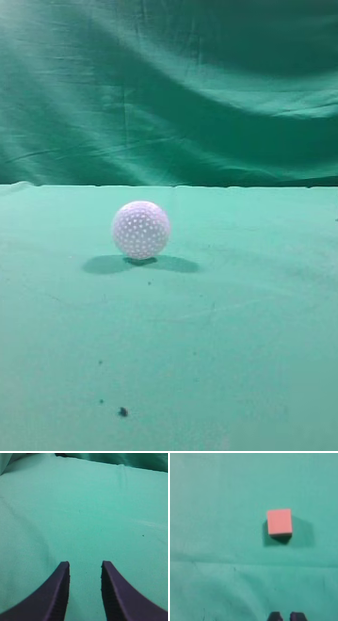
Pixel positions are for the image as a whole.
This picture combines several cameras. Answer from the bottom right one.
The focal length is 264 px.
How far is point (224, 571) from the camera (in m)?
0.365
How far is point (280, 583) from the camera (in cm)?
36.0
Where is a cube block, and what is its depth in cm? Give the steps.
Location: (279, 521)
Edge pixels: (278, 509), (280, 535)
Apparent span = sqrt((280 - 278)**2 + (535 - 509)**2) = 26 px
Physical span ~ 3.3 cm
Distance from the camera = focal length * physical span / apparent span = 264 * 3.3 / 26 = 33.5 cm
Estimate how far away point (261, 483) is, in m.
0.375
